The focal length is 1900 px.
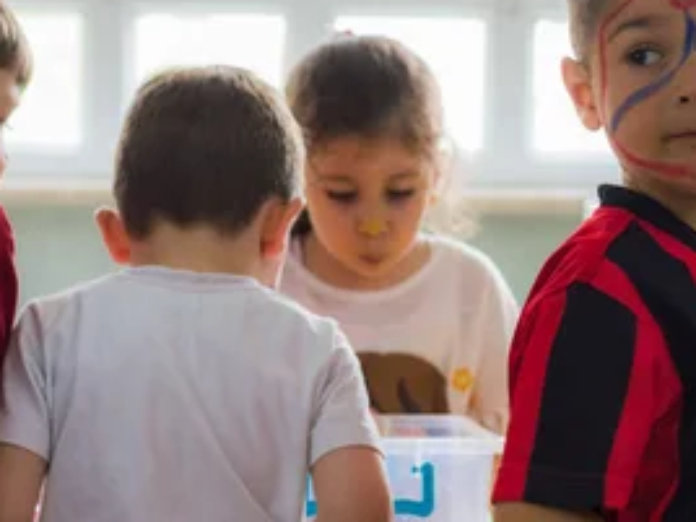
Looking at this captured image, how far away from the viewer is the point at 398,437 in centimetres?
214

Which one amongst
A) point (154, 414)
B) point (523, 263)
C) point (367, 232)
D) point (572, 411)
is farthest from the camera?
point (523, 263)

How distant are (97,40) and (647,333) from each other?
272 centimetres

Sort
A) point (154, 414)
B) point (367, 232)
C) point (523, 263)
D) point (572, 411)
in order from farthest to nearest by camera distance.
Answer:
point (523, 263) → point (367, 232) → point (154, 414) → point (572, 411)

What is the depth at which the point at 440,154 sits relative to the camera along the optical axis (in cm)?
277

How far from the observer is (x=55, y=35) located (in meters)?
4.05

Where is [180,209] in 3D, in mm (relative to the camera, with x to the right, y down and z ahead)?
(-159, -49, 1812)

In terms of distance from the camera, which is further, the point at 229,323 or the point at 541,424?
the point at 229,323

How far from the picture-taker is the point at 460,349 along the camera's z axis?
2.82 m

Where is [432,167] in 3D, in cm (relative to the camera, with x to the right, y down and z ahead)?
(12, -13, 271)

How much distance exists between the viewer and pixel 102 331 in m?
1.73

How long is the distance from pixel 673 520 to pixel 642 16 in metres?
0.43

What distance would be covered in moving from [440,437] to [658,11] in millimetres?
746

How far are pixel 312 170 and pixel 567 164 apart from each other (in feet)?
4.68

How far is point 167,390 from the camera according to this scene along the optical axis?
5.58 ft

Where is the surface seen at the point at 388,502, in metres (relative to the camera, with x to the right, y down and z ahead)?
(0.04, 0.22, 1.76)

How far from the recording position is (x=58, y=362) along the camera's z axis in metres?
1.73

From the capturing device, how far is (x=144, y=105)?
74.1 inches

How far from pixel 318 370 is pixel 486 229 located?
2.18 metres

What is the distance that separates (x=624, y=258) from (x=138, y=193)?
54 centimetres

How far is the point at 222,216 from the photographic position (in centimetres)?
181

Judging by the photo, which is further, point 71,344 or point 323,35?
point 323,35

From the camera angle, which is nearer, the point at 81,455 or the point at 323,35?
the point at 81,455
